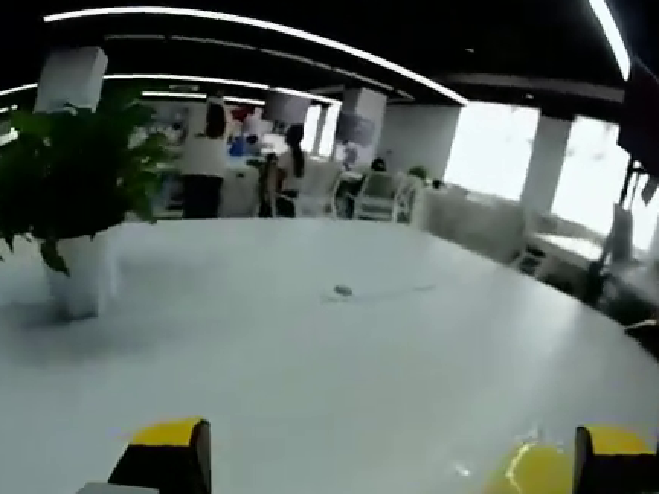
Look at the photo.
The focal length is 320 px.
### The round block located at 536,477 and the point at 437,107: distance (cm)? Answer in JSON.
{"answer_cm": 639}

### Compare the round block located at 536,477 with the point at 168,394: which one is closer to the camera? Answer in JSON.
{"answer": "round block located at 536,477"}

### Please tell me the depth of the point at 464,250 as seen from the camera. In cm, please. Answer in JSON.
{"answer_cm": 112}

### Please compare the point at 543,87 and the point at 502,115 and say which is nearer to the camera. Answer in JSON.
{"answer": "point at 543,87"}

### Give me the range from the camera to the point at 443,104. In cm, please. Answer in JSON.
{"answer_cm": 546}

